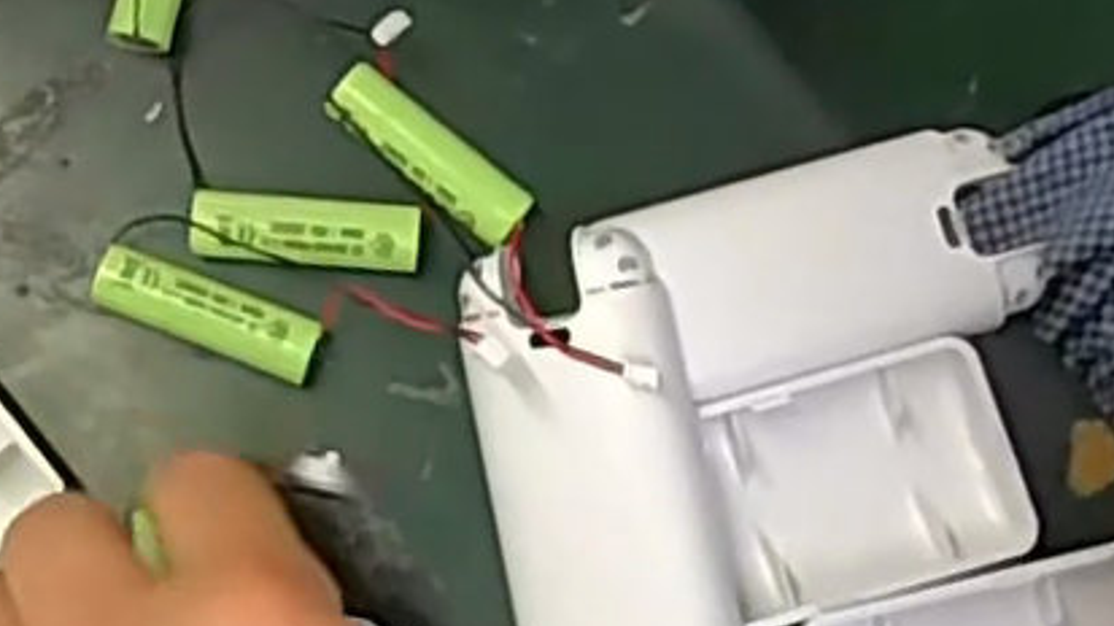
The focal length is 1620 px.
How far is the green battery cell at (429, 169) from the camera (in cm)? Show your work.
Opposite edges: (345, 72), (518, 234)
Actual size ≈ 5.2 cm
Size in the image = √((518 - 345)² + (234 - 72)²) = 237 px
Distance from the camera = focal length × actual size / size in the image = 1620 × 5.2 / 237 = 35.5 cm
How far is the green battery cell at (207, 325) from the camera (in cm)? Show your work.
Opposite edges: (96, 268), (317, 358)
Actual size ≈ 5.1 cm
Size in the image = √((317 - 96)² + (358 - 268)²) = 239 px
Distance from the camera = focal length × actual size / size in the image = 1620 × 5.1 / 239 = 34.6 cm
